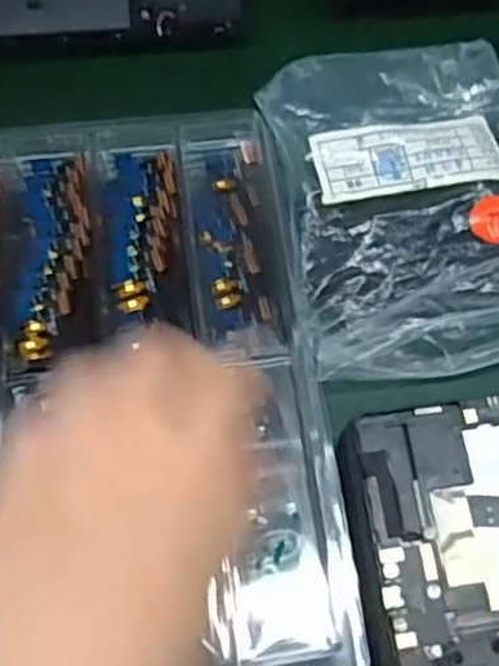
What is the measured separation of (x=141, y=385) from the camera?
0.233 meters

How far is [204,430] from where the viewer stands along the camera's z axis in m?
0.223

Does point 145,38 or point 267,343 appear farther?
point 145,38

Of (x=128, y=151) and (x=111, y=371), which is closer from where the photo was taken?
(x=111, y=371)

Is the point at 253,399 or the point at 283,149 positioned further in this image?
the point at 283,149

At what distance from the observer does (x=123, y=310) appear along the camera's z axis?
1.149ft

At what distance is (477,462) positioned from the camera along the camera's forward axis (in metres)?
0.874

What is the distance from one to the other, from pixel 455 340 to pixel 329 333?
2.39 inches

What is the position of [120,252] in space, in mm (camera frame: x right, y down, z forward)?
(-59, -38, 362)

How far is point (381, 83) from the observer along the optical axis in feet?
1.346

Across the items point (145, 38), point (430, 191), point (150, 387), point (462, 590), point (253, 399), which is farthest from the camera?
point (145, 38)

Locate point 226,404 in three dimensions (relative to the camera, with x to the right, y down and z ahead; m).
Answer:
(-0.007, 0.021, 0.233)

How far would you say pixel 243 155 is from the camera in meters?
0.401

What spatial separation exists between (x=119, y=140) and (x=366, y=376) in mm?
173

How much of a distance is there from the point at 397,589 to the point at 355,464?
5.2 cm

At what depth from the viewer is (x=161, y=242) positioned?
365mm

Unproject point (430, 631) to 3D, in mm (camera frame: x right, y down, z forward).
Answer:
(68, 111, 287)

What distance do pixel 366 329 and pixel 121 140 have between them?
0.157 meters

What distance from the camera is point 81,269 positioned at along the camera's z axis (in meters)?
0.359

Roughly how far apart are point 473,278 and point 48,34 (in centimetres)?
27.9

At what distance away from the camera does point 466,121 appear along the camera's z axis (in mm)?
392

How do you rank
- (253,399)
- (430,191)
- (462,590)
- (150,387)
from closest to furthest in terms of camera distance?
(150,387) < (462,590) < (253,399) < (430,191)

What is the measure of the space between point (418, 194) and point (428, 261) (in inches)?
1.39
